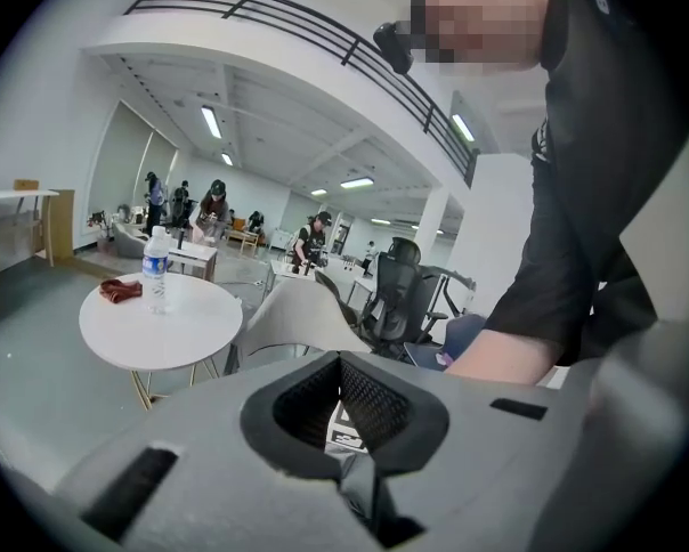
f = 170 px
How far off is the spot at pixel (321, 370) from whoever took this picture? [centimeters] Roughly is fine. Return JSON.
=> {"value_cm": 9}
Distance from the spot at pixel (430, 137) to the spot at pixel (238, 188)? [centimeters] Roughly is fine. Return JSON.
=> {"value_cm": 537}
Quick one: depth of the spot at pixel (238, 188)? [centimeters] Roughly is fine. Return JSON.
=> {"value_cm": 455}
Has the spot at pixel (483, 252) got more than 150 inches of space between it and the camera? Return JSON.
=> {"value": false}
